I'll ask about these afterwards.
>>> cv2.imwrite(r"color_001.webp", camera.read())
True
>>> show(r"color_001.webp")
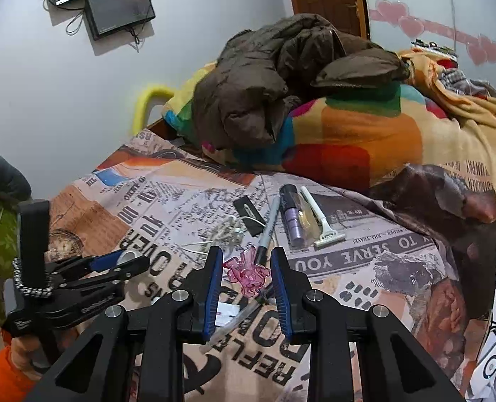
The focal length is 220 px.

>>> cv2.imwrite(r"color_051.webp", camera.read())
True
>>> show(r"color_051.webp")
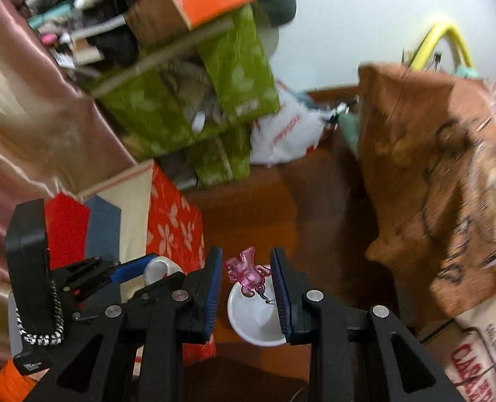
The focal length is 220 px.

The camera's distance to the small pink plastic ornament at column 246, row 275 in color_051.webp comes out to 12.0 cm.
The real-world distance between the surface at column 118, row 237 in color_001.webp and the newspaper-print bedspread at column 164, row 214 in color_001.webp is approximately 9.8 cm.
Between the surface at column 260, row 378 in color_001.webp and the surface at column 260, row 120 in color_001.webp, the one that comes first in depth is the surface at column 260, row 378 in color_001.webp.
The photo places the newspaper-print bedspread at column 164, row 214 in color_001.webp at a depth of 35.5 cm.
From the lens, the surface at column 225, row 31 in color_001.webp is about 139.0 cm away.
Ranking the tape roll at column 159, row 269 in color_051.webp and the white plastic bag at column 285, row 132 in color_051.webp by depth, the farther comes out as the white plastic bag.
